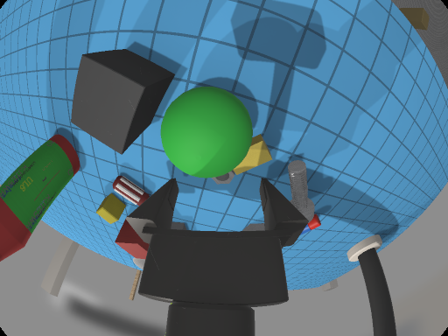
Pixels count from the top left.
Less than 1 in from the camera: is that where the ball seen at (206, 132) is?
no

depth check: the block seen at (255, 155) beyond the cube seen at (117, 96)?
yes

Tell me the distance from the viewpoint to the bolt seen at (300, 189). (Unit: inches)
approximately 5.4 in

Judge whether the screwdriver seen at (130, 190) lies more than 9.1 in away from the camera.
no

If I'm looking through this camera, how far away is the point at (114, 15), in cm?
approximately 7.3 cm

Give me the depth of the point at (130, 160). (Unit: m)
approximately 0.158 m

